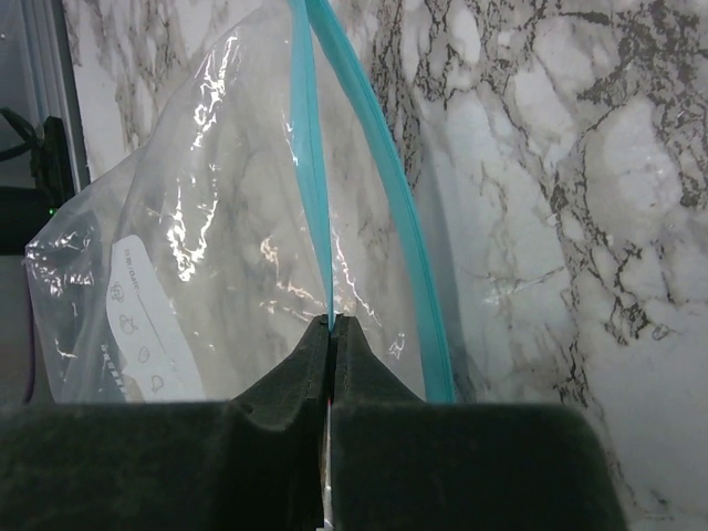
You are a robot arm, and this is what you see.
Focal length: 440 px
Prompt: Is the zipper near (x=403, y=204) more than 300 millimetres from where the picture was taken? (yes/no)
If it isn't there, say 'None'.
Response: No

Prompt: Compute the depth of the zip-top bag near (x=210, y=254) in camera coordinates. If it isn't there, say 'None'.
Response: 251 millimetres

